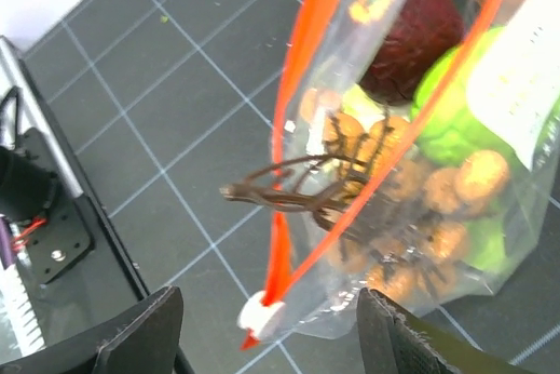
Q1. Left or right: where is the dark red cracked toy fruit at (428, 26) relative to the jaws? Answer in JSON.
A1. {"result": "right"}

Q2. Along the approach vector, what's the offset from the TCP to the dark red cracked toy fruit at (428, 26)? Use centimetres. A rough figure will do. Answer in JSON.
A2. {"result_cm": 14}

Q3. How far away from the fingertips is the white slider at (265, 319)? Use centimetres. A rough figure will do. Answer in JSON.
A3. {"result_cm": 4}

